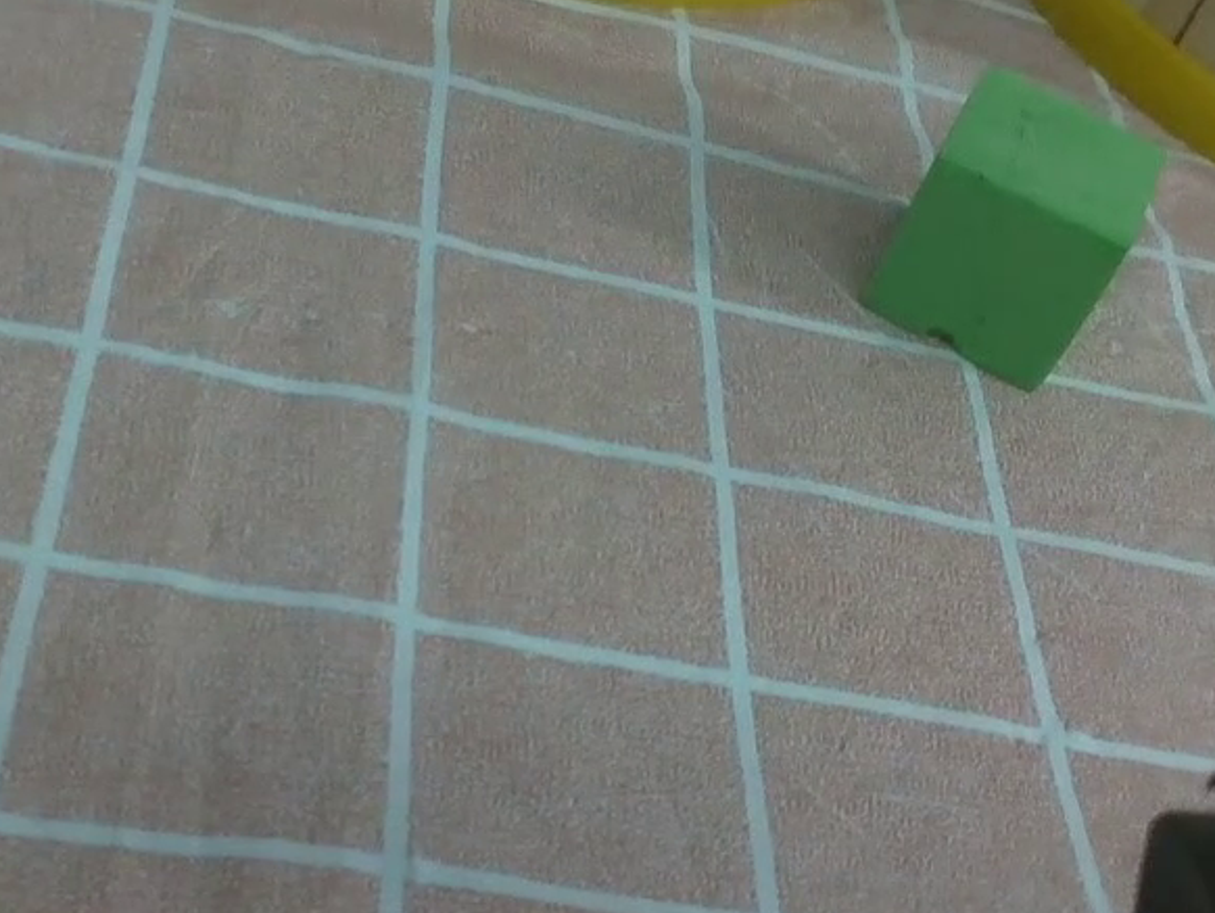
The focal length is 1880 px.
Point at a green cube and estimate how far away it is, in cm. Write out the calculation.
Location: (1015, 235)
Edge pixels: (954, 350), (1085, 107)
Size in the image = √((1085 - 954)² + (350 - 107)²) = 276 px
Actual size ≈ 4.6 cm
Distance from the camera = focal length × actual size / size in the image = 1880 × 4.6 / 276 = 31.3 cm
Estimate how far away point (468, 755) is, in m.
0.240
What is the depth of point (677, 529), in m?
0.277
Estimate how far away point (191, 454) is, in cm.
25.9
